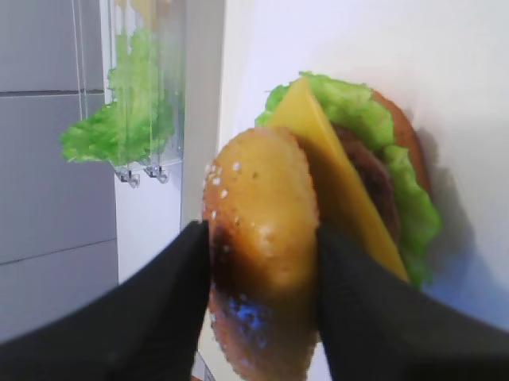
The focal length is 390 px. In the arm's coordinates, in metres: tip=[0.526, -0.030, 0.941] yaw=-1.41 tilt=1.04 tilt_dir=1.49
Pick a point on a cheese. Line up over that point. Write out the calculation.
Cheese: pixel (345, 204)
Where the gripper would land: (258, 262)
Error right in the image ≈ 0.003 m
Error up in the image ≈ 0.015 m
Image right, in the arm's axes = (cos(yaw), sin(yaw)) = (cos(-1.41), sin(-1.41)) = (0.160, -0.987)
Image up, in the arm's axes = (-sin(yaw), cos(yaw)) = (0.987, 0.160)
Move = error right × image right + error up × image up = 0.003 × (0.160, -0.987) + 0.015 × (0.987, 0.160) = (0.015, -0.001) m
Goal = tip + move = (0.526, -0.030) + (0.015, -0.001) = (0.541, -0.031) m
Distance to move = √(0.015² + (-0.001)²) = 0.015 m
Lined up to begin with (within 0.02 m)? 0.015 < 0.02, so yes
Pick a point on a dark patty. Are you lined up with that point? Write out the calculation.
Dark patty: pixel (375, 176)
Where the gripper would land: (258, 262)
Error right in the image ≈ 0.005 m
Error up in the image ≈ 0.024 m
Image right, in the arm's axes = (cos(yaw), sin(yaw)) = (cos(-1.41), sin(-1.41)) = (0.160, -0.987)
Image up, in the arm's axes = (-sin(yaw), cos(yaw)) = (0.987, 0.160)
Move = error right × image right + error up × image up = 0.005 × (0.160, -0.987) + 0.024 × (0.987, 0.160) = (0.024, -0.001) m
Goal = tip + move = (0.526, -0.030) + (0.024, -0.001) = (0.550, -0.031) m
Distance to move = √(0.024² + (-0.001)²) = 0.024 m
Lined up (within 0.02 m)? 0.024 ≥ 0.02, so no
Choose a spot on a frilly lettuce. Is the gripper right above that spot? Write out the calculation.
Frilly lettuce: pixel (347, 103)
Where the gripper would land: (258, 262)
Error right in the image ≈ -0.019 m (measured parallel to the ground, though from here the point appears right of the landing spot)
Error up in the image ≈ 0.050 m
Image right, in the arm's axes = (cos(yaw), sin(yaw)) = (cos(-1.41), sin(-1.41)) = (0.160, -0.987)
Image up, in the arm's axes = (-sin(yaw), cos(yaw)) = (0.987, 0.160)
Move = error right × image right + error up × image up = -0.019 × (0.160, -0.987) + 0.050 × (0.987, 0.160) = (0.046, 0.027) m
Goal = tip + move = (0.526, -0.030) + (0.046, 0.027) = (0.572, -0.003) m
Distance to move = √(0.046² + 0.027²) = 0.053 m
Lined up (within 0.02 m)? 0.053 ≥ 0.02, so no
